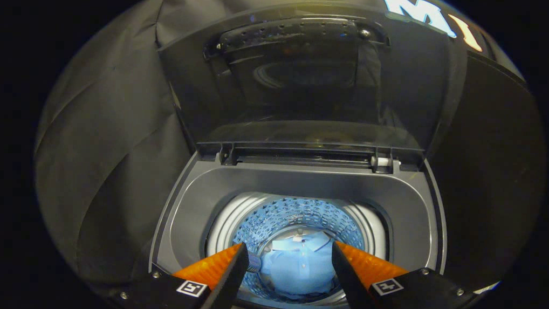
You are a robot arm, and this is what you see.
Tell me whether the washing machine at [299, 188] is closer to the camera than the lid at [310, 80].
no
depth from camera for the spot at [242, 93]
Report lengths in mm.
Approximately 220 mm.
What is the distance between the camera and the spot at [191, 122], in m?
Close to 0.271 m.
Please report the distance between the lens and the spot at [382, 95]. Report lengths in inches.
It's about 6.7 in away.
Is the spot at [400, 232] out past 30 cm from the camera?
no
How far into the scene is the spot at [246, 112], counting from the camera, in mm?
Close to 244 mm.
